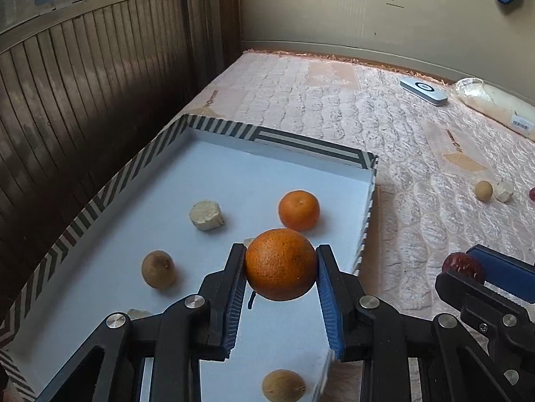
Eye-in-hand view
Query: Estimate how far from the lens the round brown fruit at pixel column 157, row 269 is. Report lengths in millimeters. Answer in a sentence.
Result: Relative to the camera, the round brown fruit at pixel column 157, row 269 sits at a depth of 166 millimeters.
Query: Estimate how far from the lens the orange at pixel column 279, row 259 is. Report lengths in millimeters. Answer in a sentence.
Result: Relative to the camera, the orange at pixel column 279, row 259 sits at a depth of 100 millimeters.
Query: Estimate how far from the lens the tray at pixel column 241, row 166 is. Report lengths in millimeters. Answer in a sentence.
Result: Relative to the camera, the tray at pixel column 241, row 166 sits at a depth of 279 millimeters.
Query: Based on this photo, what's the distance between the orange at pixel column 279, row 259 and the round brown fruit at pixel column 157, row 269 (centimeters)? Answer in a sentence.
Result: The straight-line distance between the orange at pixel column 279, row 259 and the round brown fruit at pixel column 157, row 269 is 11.2 centimeters.
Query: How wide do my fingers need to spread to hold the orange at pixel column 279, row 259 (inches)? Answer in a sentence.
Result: A grasp on the orange at pixel column 279, row 259 requires a jaw opening of about 1.2 inches.
